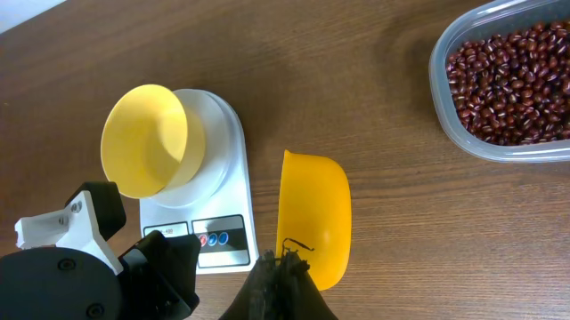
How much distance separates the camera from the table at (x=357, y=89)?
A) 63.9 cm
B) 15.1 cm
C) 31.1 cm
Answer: C
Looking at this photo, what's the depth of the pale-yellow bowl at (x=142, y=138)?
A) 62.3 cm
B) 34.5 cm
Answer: B
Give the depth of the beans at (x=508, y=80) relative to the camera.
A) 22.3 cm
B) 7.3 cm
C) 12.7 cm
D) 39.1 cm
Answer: A
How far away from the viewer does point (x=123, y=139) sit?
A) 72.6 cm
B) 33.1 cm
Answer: B
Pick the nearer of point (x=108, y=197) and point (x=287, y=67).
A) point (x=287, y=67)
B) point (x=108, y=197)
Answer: B
